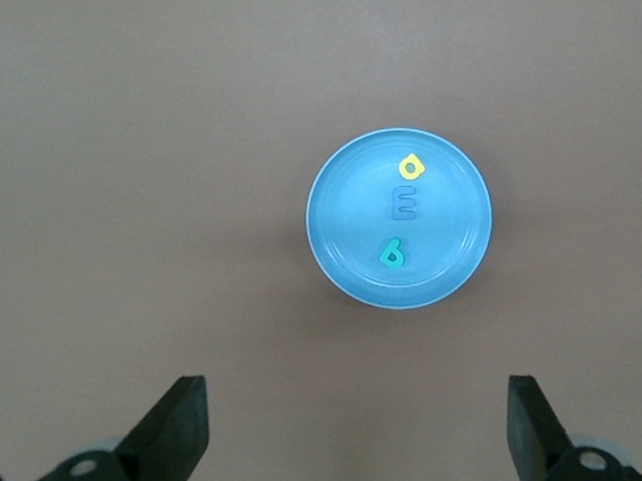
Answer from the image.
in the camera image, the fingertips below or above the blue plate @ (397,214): Below.
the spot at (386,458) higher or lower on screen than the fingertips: Lower.
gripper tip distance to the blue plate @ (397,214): 0.400 m.
